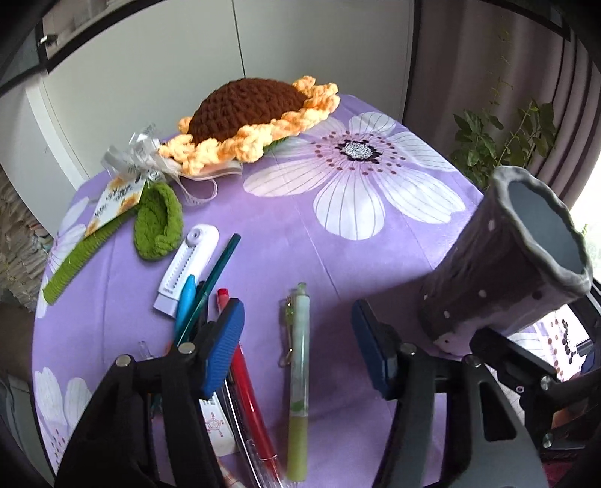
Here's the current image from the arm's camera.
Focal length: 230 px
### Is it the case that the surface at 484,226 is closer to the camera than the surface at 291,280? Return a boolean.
True

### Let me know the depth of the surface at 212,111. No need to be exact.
Maybe 19cm.

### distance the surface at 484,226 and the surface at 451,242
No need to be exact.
12cm

